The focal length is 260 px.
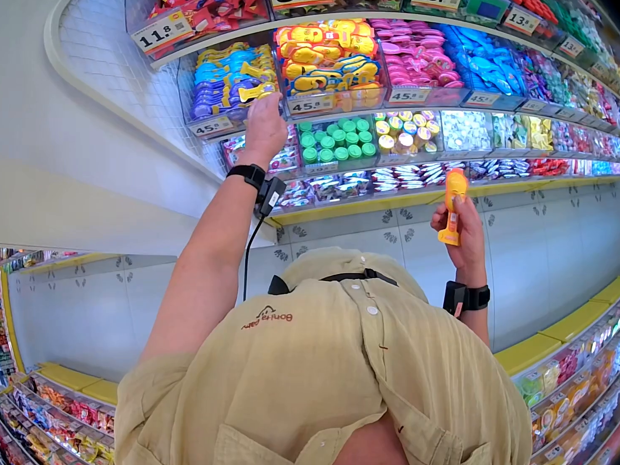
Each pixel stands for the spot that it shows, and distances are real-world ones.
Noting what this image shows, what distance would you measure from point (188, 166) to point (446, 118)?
2.506 feet

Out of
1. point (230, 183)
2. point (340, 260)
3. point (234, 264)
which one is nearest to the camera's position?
point (234, 264)

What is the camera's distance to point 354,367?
165 mm

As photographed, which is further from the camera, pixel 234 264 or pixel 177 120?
pixel 177 120

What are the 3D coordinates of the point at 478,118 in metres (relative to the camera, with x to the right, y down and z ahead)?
(0.587, -0.393, 0.687)

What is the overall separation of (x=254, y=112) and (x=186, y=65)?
268 millimetres

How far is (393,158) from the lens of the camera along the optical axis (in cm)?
72.0

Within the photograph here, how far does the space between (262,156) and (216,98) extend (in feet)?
0.781

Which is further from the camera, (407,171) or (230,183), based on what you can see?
(407,171)

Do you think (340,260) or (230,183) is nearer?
(230,183)

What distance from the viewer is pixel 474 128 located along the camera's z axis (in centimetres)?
68.8

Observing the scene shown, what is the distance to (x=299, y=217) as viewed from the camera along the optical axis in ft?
4.576

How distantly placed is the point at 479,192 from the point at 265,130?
1.518m

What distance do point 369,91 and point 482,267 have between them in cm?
39.7

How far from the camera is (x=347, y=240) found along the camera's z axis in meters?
1.477

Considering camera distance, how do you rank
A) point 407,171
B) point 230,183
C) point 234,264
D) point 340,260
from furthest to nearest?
point 407,171, point 340,260, point 230,183, point 234,264

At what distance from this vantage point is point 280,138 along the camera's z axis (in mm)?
434

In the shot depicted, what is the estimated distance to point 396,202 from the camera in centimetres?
141.3

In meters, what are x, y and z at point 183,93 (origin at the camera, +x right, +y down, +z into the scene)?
(-0.273, -0.312, 0.462)

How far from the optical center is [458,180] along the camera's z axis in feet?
1.201

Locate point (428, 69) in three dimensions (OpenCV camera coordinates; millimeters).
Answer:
(273, -362, 448)

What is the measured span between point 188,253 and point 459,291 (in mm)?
376

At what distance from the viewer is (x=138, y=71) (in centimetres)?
29.5
